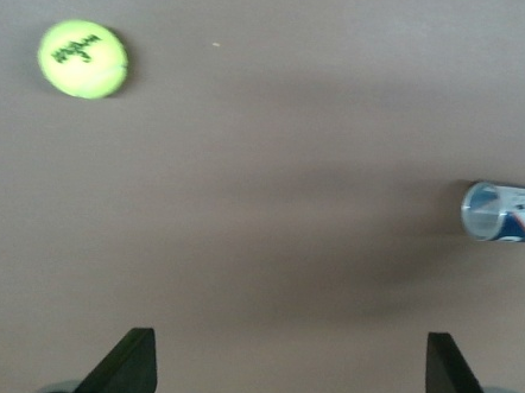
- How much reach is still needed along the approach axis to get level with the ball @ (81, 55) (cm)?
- roughly 23.8 cm
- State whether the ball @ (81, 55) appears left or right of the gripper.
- left
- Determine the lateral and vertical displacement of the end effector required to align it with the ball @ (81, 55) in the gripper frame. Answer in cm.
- left 19.4 cm; up 15.2 cm
